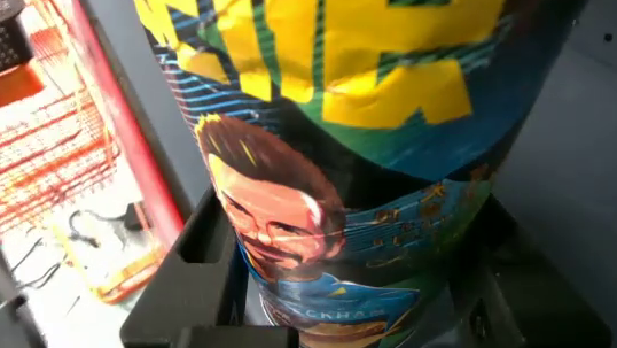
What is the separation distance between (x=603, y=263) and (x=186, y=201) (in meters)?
0.22

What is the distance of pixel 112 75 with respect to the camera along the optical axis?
30.0cm

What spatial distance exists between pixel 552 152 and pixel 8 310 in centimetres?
46.9

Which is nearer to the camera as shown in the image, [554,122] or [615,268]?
[615,268]

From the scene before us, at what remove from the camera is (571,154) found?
0.21 metres

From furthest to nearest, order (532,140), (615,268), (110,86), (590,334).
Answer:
1. (110,86)
2. (532,140)
3. (615,268)
4. (590,334)

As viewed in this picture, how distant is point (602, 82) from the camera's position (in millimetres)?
233

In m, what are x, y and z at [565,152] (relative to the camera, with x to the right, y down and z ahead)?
(0.149, -0.013, 0.215)

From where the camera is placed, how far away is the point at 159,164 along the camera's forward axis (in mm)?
244

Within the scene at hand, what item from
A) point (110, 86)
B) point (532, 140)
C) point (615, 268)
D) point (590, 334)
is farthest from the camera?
point (110, 86)

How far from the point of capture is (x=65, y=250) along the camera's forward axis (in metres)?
1.30

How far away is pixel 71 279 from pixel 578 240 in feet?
4.81

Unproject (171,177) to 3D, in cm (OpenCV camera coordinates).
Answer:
(-8.5, 0.2, 23.6)

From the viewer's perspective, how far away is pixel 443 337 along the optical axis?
16.4 centimetres

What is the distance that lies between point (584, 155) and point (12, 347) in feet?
1.60

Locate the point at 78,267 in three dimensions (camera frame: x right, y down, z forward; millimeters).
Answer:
(-768, 310, 1282)

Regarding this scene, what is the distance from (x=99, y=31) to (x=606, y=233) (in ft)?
1.32

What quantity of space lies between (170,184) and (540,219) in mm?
210

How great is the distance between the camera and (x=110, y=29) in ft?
1.11

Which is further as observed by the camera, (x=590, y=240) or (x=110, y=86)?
(x=110, y=86)

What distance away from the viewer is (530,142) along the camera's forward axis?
222 millimetres

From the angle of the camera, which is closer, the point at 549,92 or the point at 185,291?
the point at 185,291

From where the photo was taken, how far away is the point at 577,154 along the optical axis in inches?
8.41
